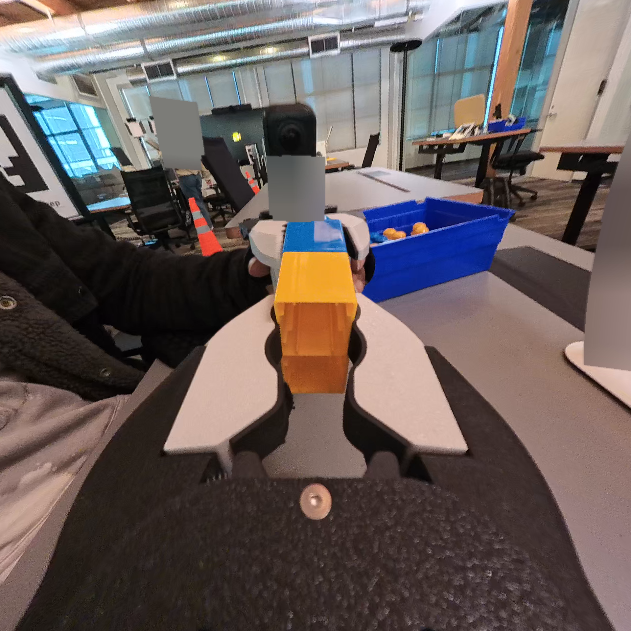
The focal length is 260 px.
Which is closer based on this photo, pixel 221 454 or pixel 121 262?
pixel 221 454

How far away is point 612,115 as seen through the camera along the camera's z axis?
11.350 feet

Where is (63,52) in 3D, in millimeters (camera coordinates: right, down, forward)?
(-3792, -3950, 3980)

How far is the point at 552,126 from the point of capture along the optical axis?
424.3cm

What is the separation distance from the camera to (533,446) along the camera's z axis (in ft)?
0.715

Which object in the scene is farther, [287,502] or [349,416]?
[349,416]

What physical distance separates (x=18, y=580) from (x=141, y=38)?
20.466 feet

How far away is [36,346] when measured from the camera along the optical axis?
0.282 m

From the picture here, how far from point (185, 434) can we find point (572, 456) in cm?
28.5

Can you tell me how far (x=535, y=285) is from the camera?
1.385 ft

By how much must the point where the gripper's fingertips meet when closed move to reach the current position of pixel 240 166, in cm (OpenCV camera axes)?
(-136.5, -269.5, 464.8)

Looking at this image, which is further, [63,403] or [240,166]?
[240,166]

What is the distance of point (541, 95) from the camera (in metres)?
4.390

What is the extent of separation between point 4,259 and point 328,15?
612.0 cm

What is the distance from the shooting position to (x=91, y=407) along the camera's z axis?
0.974ft

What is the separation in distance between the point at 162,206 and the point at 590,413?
12.708 ft

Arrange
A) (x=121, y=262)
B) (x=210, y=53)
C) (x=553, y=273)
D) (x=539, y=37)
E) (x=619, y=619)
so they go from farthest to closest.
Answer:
(x=210, y=53) > (x=539, y=37) > (x=553, y=273) > (x=121, y=262) > (x=619, y=619)

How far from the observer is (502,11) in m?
4.283

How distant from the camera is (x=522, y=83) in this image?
14.939 feet

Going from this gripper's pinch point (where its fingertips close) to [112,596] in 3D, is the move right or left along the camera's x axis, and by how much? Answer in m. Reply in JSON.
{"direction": "left", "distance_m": 0.030}

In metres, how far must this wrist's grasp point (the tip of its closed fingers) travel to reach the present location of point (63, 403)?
0.341

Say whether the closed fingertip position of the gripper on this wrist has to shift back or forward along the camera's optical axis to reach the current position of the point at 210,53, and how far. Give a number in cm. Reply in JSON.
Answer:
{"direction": "forward", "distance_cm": 474.9}

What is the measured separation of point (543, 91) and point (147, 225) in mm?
6410

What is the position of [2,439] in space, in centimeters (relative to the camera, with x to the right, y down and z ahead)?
(-28.2, 11.2, 23.8)

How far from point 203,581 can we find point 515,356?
0.359 metres

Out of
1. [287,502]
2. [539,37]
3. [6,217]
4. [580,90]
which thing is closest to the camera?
[287,502]

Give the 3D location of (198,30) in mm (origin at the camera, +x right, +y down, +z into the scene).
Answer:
(-1778, -4338, 4029)
